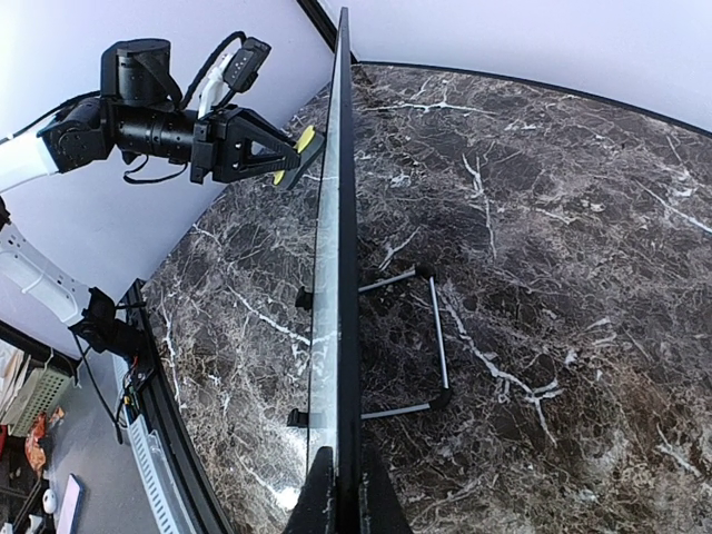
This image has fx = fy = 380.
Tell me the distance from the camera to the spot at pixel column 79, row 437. Around 0.610 metres.
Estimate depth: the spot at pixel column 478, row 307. Around 0.356 metres.
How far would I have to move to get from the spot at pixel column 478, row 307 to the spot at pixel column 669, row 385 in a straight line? Around 0.198 metres.
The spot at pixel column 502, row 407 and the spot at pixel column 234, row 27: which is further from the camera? The spot at pixel column 234, row 27.
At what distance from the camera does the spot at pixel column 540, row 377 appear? Around 0.291 metres.
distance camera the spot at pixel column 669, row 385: Around 0.223 metres.
